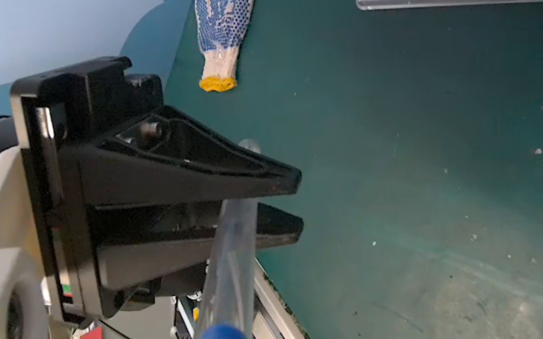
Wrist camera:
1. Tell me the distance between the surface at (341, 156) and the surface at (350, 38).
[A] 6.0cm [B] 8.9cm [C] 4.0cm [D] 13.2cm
B
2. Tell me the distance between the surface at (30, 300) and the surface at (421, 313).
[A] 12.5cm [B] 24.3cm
B
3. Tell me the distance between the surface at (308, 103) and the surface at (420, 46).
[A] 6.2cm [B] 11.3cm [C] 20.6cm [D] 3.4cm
B
